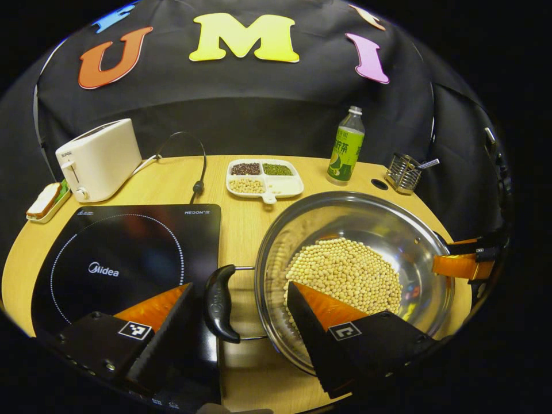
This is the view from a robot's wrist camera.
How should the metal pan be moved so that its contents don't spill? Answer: Grip it firmly by its handles, keep it level and move it slowly.
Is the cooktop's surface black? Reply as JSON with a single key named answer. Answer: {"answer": "yes"}
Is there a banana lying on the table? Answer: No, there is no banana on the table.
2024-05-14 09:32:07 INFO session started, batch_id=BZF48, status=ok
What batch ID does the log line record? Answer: BZF48
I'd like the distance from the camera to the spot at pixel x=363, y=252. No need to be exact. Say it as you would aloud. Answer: twenty-four centimetres
